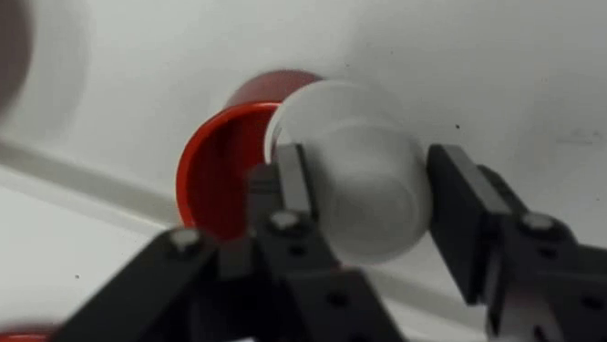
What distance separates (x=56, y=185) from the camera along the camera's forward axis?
1.274 feet

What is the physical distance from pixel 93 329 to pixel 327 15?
0.923 feet

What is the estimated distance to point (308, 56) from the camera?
1.195ft

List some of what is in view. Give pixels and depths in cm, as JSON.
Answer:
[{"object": "shaker", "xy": [365, 182], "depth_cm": 15.8}, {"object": "mug", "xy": [216, 164], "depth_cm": 35.1}]

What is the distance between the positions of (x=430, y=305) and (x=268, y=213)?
291mm

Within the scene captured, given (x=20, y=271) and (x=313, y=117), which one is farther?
(x=20, y=271)

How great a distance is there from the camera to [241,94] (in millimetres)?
335

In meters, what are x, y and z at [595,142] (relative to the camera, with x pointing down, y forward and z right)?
(-0.016, 0.368, 0.153)

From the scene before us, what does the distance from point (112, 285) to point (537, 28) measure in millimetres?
297

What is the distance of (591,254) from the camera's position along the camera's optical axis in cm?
13.3

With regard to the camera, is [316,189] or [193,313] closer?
[193,313]

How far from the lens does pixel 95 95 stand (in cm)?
38.4

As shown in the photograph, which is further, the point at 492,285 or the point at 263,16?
the point at 263,16

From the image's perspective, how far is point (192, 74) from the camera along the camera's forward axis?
0.374 metres

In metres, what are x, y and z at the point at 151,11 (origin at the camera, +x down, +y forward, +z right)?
(-0.089, 0.362, -0.085)

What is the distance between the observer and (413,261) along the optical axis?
0.405 meters

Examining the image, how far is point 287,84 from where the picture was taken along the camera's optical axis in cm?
33.1

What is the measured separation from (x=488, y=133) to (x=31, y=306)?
1.034 feet
